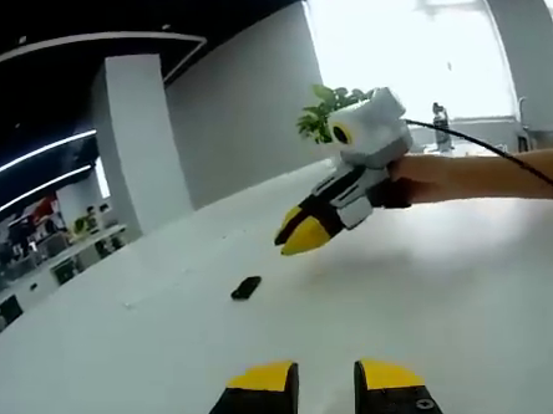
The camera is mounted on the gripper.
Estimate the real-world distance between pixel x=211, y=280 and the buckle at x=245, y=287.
Roughly 7.6 centimeters
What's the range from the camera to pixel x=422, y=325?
Roughly 15.2 centimeters
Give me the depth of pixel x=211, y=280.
Roughly 33.8 centimeters
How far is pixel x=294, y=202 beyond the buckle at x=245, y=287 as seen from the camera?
Roughly 37.7 centimeters
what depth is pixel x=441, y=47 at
Roughly 163.7 centimeters
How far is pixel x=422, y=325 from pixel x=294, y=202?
Roughly 52.2 centimeters
